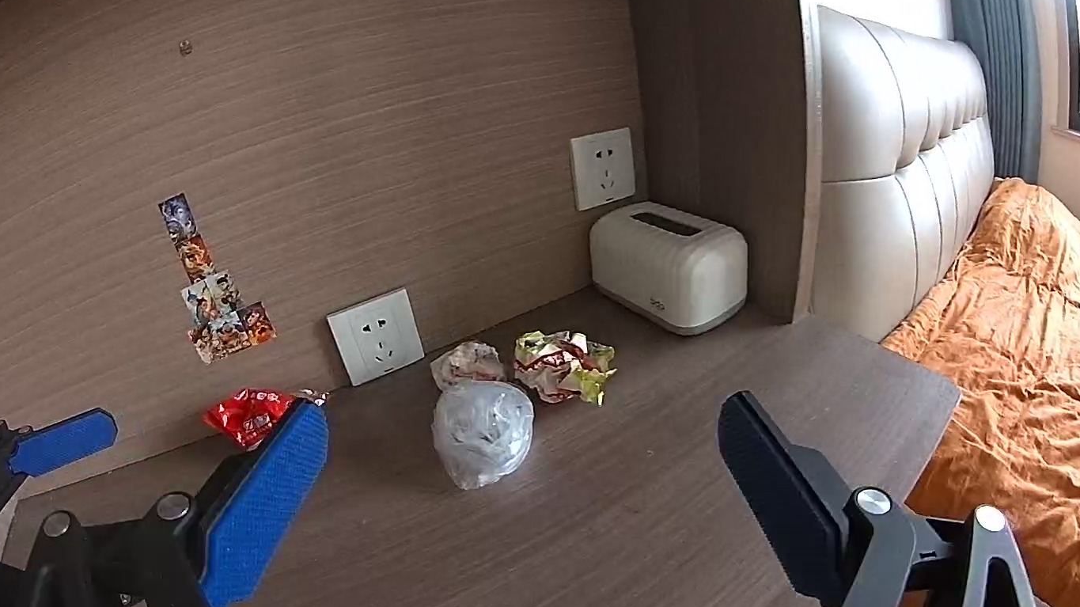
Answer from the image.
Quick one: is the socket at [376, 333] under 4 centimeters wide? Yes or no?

no

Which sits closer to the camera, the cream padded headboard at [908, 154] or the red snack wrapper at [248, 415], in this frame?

the red snack wrapper

